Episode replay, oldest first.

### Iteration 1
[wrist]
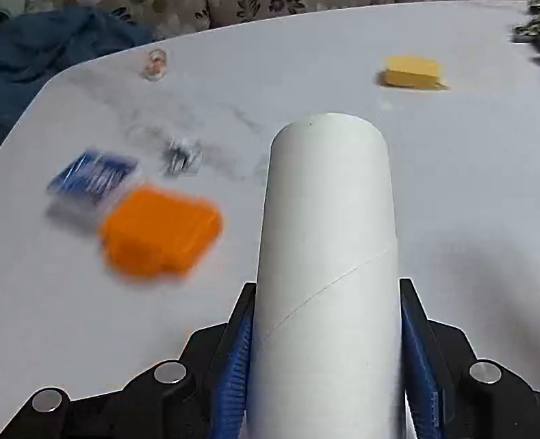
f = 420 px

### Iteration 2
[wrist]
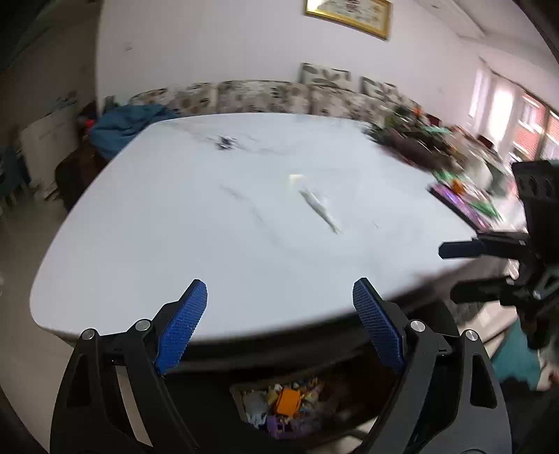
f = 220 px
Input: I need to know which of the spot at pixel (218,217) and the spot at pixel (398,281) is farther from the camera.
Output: the spot at pixel (218,217)
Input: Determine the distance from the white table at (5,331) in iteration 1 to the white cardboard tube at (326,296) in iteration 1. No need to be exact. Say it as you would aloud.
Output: nine inches
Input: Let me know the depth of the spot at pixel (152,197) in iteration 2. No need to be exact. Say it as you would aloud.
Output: nine inches
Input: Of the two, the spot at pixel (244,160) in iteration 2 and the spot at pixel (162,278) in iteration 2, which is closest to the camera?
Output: the spot at pixel (162,278) in iteration 2
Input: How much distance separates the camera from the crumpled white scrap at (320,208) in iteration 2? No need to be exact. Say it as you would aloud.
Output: ten inches
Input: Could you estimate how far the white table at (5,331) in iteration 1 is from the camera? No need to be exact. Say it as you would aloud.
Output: nine inches
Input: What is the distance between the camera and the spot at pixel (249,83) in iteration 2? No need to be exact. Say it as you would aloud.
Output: fifty-five inches
